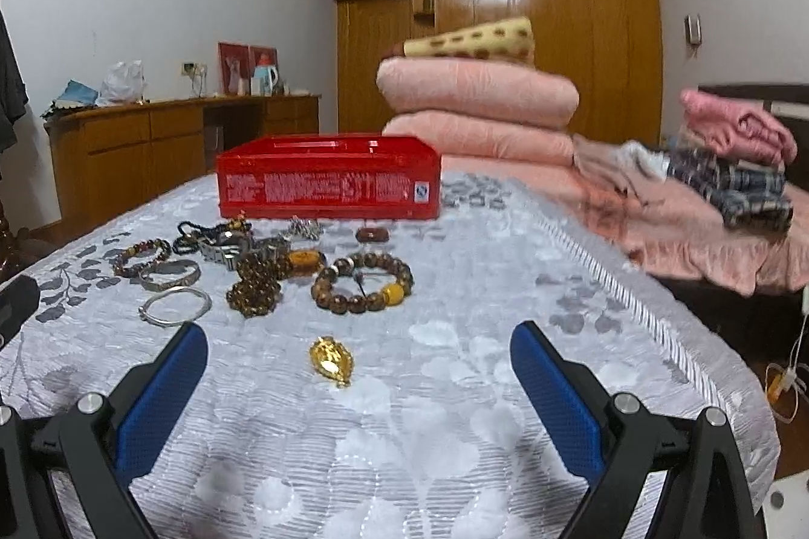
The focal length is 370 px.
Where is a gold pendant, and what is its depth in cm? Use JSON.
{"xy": [332, 359], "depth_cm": 16.8}
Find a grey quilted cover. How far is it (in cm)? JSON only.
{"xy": [419, 487], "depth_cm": 10.4}
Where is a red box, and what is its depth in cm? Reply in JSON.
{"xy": [335, 177], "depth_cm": 37.8}
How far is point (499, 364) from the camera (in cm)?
16.5
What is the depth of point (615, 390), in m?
0.13
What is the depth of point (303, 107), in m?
2.85
